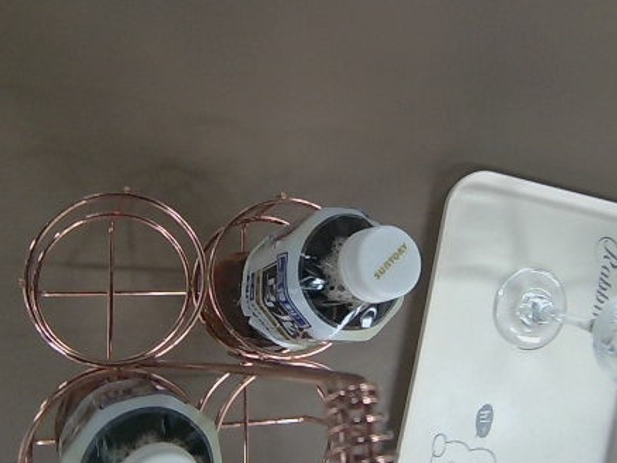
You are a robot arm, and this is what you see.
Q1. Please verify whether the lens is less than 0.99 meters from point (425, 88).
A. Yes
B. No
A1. A

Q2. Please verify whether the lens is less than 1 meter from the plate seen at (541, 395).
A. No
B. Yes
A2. B

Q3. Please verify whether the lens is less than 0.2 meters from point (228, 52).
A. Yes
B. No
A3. B

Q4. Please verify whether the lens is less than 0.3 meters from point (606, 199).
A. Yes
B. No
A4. B

